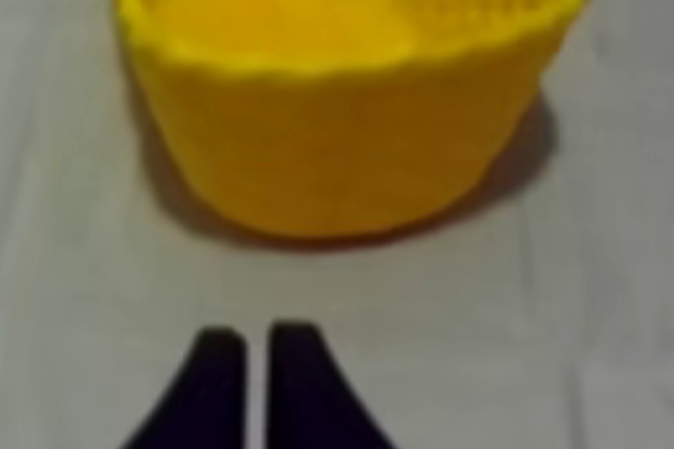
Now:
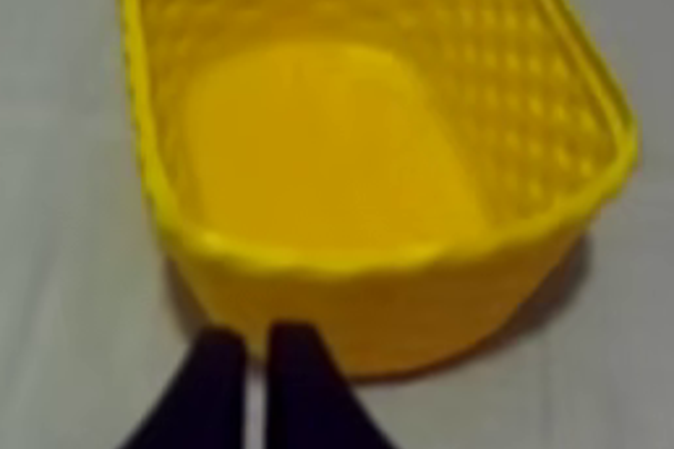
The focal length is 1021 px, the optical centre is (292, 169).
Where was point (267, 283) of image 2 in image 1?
[238, 92]
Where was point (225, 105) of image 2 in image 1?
[196, 10]
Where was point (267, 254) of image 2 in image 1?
[242, 66]
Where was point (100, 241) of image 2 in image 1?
[76, 130]
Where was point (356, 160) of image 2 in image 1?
[324, 53]
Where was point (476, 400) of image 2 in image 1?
[455, 258]
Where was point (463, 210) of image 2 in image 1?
hidden
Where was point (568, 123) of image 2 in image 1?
out of view
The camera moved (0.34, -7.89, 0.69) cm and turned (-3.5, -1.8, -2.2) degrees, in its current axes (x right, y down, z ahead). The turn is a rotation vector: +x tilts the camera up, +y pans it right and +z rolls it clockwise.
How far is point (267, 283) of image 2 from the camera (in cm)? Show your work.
In image 1: (238, 92)
Lens distortion: small
With the camera's turn undone = (238, 92) rotated by (3.5, 1.8, 2.2) degrees = (274, 28)
Shift in y = 28 - 283 = -255 px
Pixels from centre = 28 - 169 = -141 px
Depth = (focal length × move down - pixels from centre × move ahead) / shift = (1021 × (-7.89) - (-141) × 0.69) / (-255) = (-8055.69 - (-97.29)) / (-255) = -7958.4 / (-255) = 31.2 cm
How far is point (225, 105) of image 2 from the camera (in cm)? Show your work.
In image 1: (196, 10)
Lens distortion: small
With the camera's turn undone = (196, 10) rotated by (3.5, 1.8, 2.2) degrees = (235, -57)
Shift in y = -57 - 105 = -162 px
Pixels from centre = -57 - 169 = -226 px
Depth = (focal length × move down - pixels from centre × move ahead) / shift = (1021 × (-7.89) - (-226) × 0.69) / (-162) = (-8055.69 - (-155.94)) / (-162) = -7899.75 / (-162) = 48.8 cm
